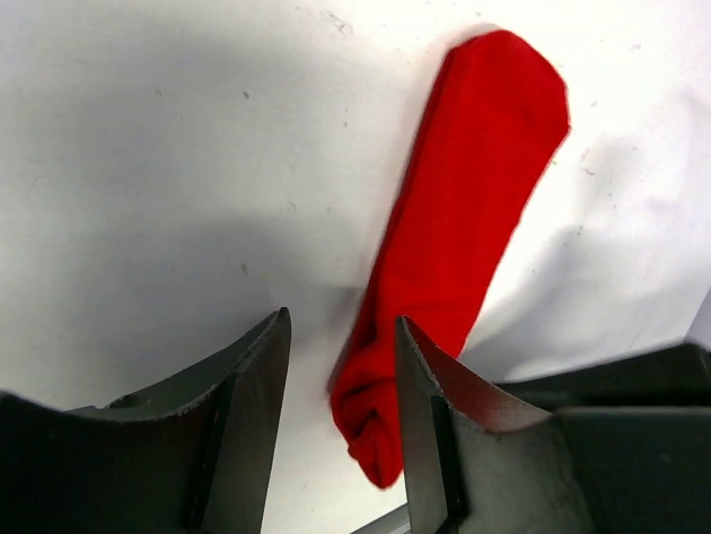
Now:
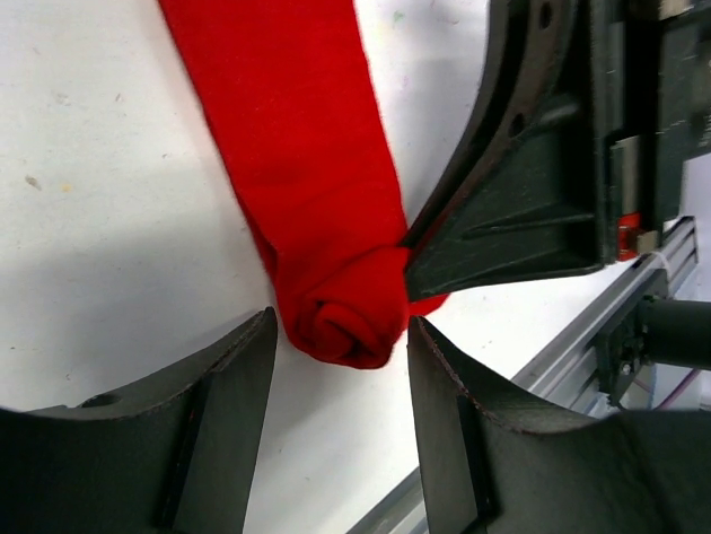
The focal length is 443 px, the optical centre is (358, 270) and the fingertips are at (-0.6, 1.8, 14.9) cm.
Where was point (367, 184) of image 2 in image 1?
[456, 312]
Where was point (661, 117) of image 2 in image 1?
out of view
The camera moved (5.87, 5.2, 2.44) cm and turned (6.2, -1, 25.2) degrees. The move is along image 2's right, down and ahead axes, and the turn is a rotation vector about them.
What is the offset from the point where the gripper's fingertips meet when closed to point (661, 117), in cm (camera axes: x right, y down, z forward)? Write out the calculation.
Same point in image 1: out of view, so can't triangulate
Depth by eye ≈ 13.6 cm
Right of the camera ≈ 9.5 cm
Down from the camera ≈ -4.7 cm
Offset = (right, down, depth) − fingertips = (9.5, -4.7, 13.6) − (-0.6, 1.8, 14.9) = (10.1, -6.5, -1.3) cm
Would closing now pinch that exact spot? no
